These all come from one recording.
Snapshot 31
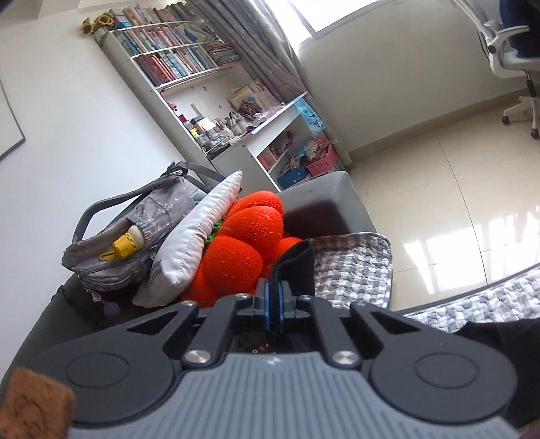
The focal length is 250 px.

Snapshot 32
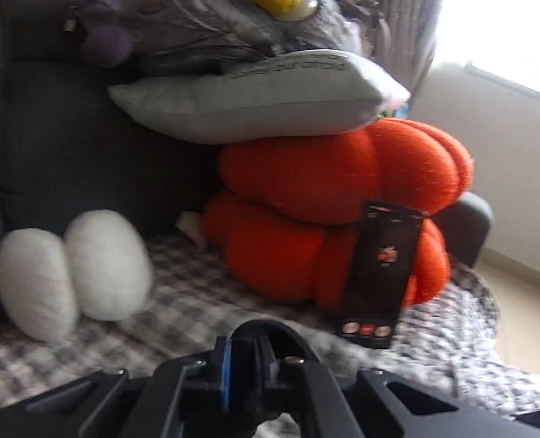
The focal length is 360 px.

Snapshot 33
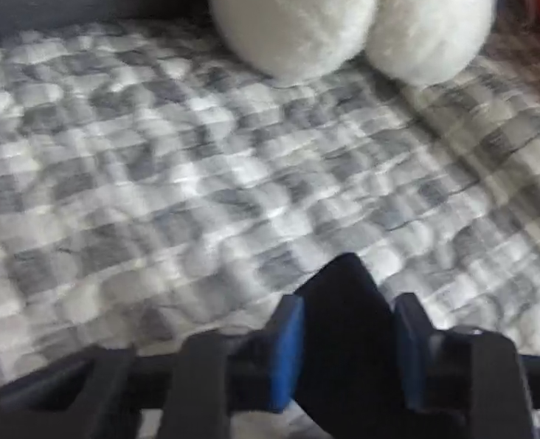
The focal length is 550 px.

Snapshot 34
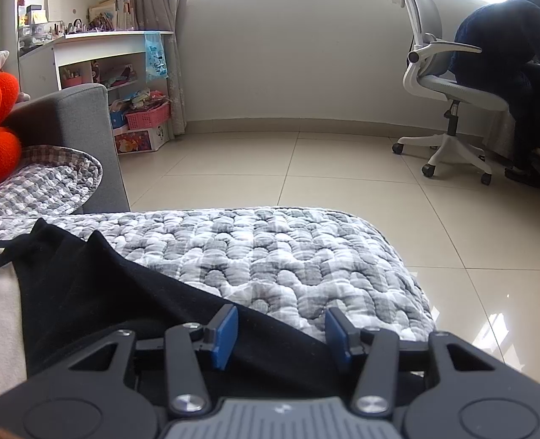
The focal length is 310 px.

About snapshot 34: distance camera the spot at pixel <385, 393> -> ~0.2 ft
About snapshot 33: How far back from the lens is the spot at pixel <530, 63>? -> ~1.2 ft
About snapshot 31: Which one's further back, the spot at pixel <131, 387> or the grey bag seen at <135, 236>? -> The grey bag seen at <135, 236>
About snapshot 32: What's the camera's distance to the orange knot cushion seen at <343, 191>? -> ~1.3 ft
